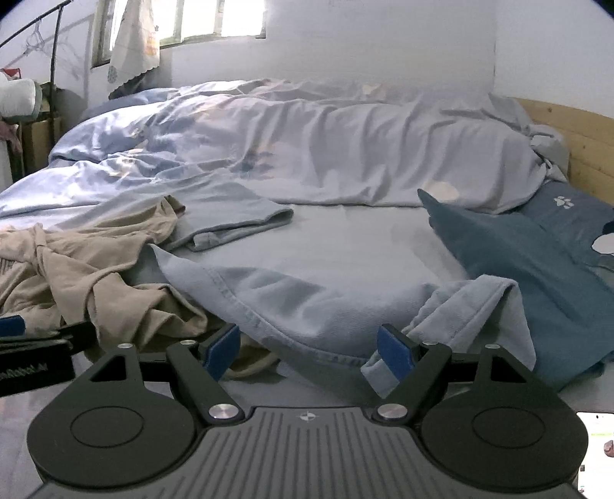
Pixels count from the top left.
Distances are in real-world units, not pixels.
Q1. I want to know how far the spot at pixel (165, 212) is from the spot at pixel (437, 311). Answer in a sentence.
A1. The distance is about 39 cm.

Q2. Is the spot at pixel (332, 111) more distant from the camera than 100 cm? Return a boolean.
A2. False

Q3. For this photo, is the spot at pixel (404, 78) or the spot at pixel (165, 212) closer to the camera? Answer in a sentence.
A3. The spot at pixel (165, 212) is in front.

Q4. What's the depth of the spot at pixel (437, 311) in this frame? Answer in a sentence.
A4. That's 16 cm.

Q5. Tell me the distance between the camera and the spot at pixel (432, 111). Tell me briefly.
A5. 76 cm or so.

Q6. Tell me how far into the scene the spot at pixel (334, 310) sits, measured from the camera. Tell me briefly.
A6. 18 cm from the camera.

